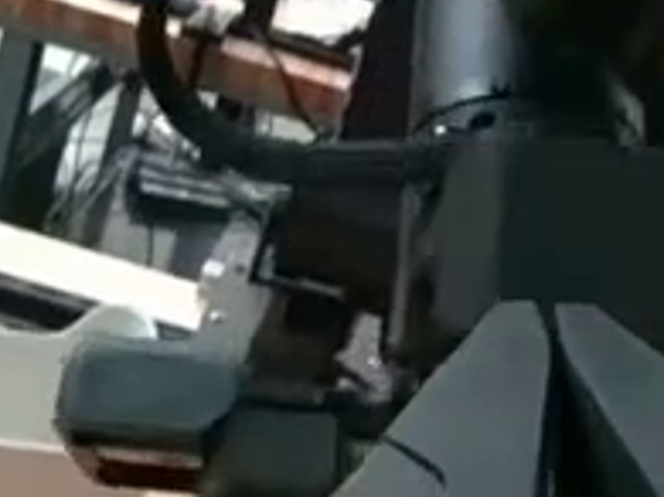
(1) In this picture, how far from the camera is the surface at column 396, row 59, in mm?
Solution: 554
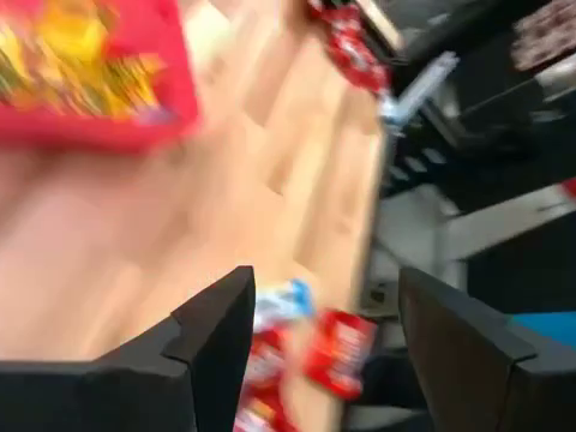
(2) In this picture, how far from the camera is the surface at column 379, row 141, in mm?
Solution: 605
